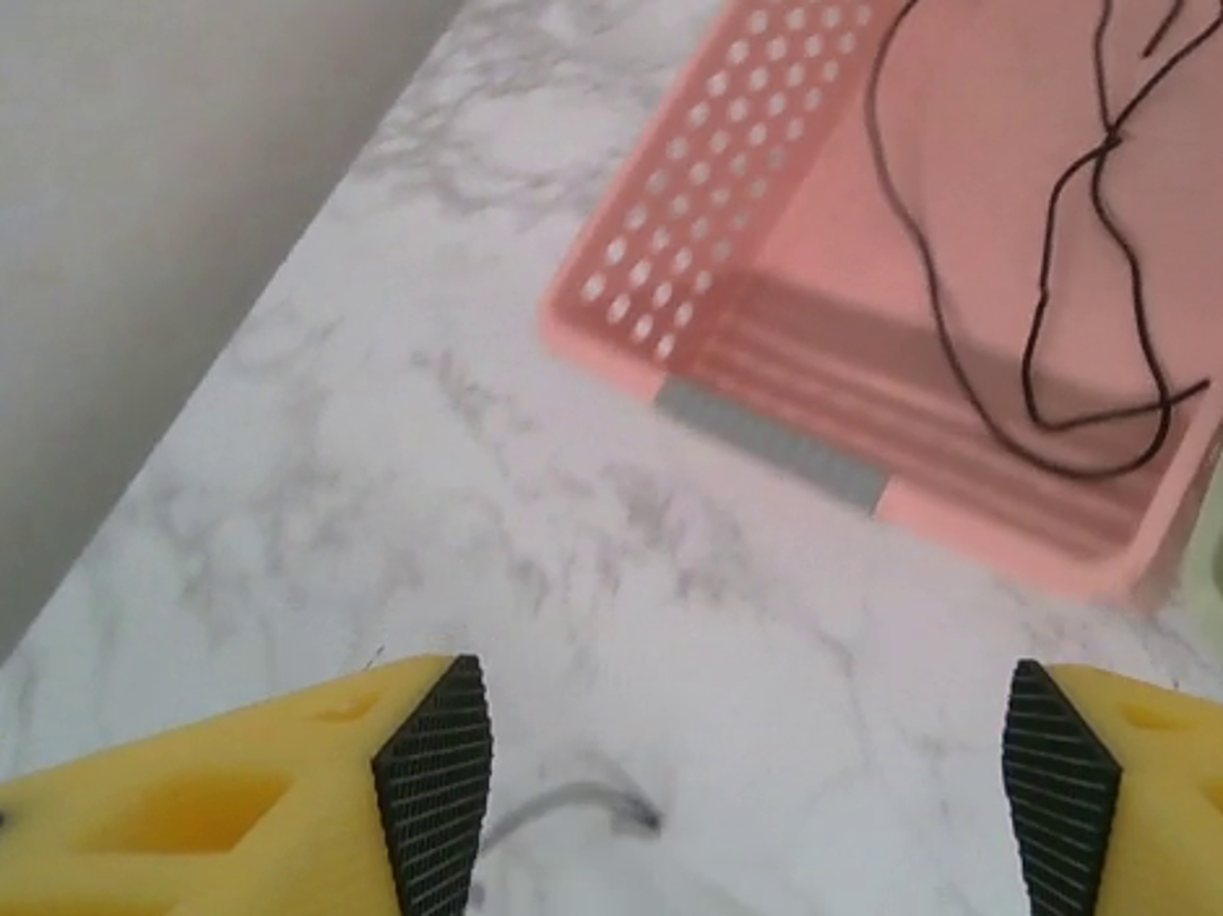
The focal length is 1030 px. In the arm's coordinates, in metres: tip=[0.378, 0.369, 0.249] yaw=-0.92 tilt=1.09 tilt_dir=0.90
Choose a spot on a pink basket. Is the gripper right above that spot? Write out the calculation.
Pink basket: at (737, 282)
Spot straight below the gripper: (1125, 889)
Gap right in the image: about -0.107 m
Gap up in the image: about 0.217 m
Image right, in the arm's axes = (cos(yaw), sin(yaw)) = (cos(-0.92), sin(-0.92)) = (0.606, -0.796)
Image up, in the arm's axes = (-sin(yaw), cos(yaw)) = (0.796, 0.606)
Move = gap right * image right + gap up * image up = -0.107 * (0.606, -0.796) + 0.217 * (0.796, 0.606) = (0.108, 0.217) m
Target = tip + move = (0.378, 0.369) + (0.108, 0.217) = (0.486, 0.586) m
Length of the move = sqrt(0.108^2 + 0.217^2) = 0.242 m
Lined up (within 0.02 m)? 0.242 >= 0.02, so no
